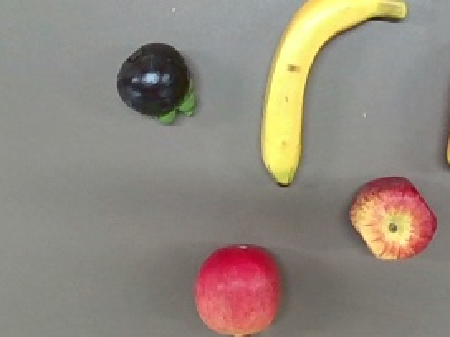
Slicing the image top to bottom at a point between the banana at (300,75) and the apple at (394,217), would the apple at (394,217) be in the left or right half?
right
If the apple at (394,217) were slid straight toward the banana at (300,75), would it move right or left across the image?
left
